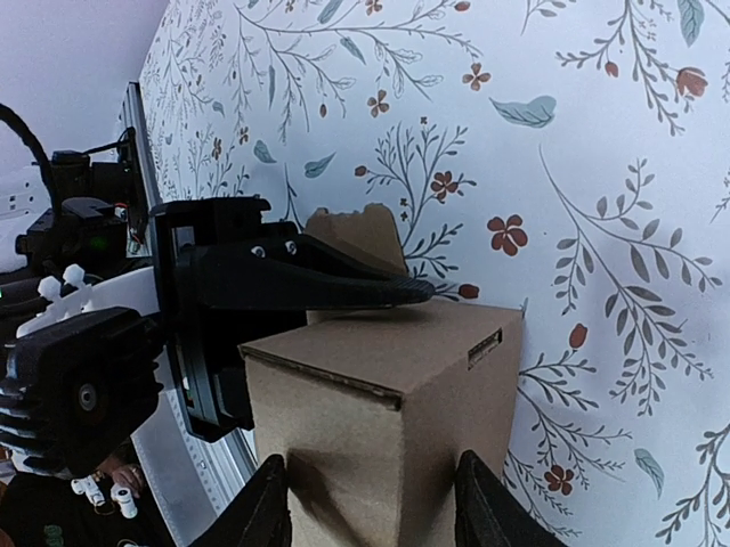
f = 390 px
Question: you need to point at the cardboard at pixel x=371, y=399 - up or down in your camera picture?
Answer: up

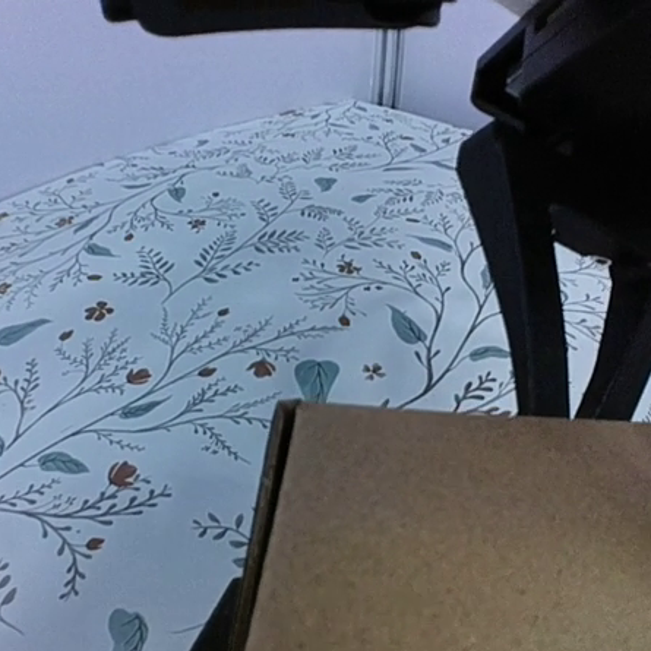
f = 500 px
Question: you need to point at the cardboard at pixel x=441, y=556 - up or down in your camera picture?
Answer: up

